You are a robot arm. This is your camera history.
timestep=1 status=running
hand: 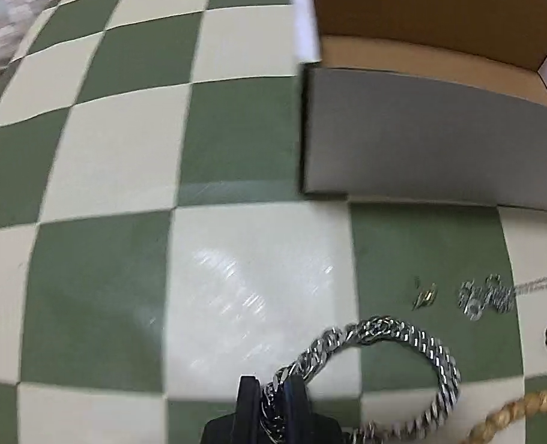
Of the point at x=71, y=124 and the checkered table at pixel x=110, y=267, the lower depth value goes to the checkered table at pixel x=110, y=267.
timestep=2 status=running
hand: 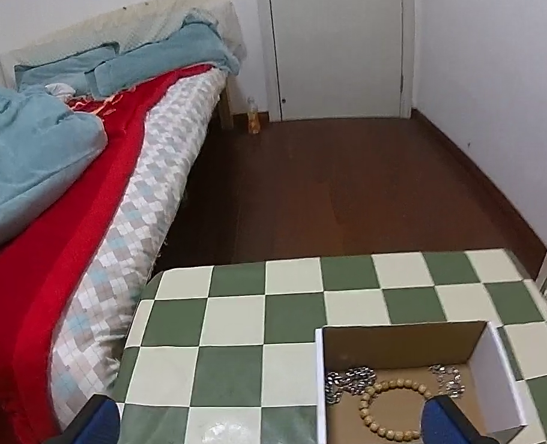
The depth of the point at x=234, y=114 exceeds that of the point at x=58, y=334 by 1.88 m.
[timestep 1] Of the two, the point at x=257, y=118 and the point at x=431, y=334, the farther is the point at x=257, y=118.
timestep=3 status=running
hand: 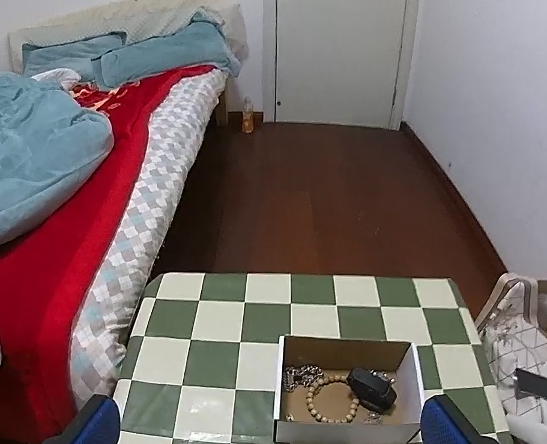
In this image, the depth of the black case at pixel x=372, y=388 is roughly 0.40 m.
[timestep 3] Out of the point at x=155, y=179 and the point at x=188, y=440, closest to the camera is the point at x=188, y=440.
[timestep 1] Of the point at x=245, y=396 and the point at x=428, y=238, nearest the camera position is the point at x=245, y=396.
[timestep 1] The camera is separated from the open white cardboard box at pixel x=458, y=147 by 0.14 m.
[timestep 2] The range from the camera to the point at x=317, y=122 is 2.26 m.
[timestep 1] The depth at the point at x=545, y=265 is 0.14 m.
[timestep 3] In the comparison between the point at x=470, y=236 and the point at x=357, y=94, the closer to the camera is the point at x=470, y=236.
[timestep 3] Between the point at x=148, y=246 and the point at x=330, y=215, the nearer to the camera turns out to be the point at x=148, y=246.
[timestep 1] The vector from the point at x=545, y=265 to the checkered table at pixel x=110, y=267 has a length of 0.20 m.
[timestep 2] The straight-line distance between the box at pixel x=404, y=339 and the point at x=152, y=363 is 0.28 m.
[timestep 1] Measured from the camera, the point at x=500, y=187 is 0.15 m away.
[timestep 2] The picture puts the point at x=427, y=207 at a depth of 1.41 m.
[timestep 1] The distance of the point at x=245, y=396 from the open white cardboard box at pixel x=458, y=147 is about 0.13 m.
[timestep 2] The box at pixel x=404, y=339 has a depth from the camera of 0.33 m.
